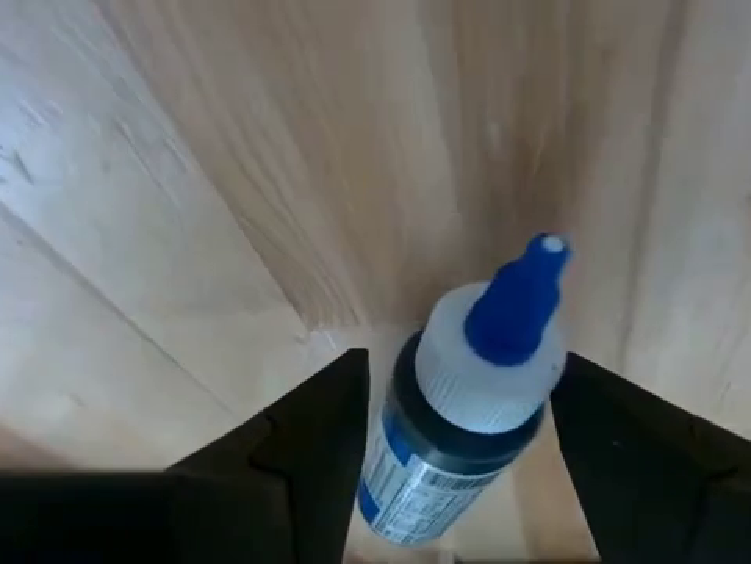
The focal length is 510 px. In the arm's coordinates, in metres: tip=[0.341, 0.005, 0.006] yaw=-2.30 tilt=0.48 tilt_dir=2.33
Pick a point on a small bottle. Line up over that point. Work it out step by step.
Small bottle: pixel (460, 392)
Going straight down, the gripper lands at: (463, 371)
Error right in the picture ≈ -0.002 m
Error up in the picture ≈ 0.017 m (measured in the arm's xy plane; from this camera angle, the point appears below the landing spot)
Picture right, in the arm's axes = (cos(yaw), sin(yaw)) = (cos(-2.30), sin(-2.30)) = (-0.666, -0.746)
Picture up, in the arm's axes = (-sin(yaw), cos(yaw)) = (0.746, -0.666)
Move = error right · picture right + error up · picture up = -0.002 · (-0.666, -0.746) + 0.017 · (0.746, -0.666) = (0.014, -0.010) m
New position = tip + move = (0.341, 0.005) + (0.014, -0.010) = (0.355, -0.005) m
Length of the move = √(0.014² + (-0.010)²) = 0.017 m
Already lined up (within 0.02 m)? 0.017 < 0.02, so yes
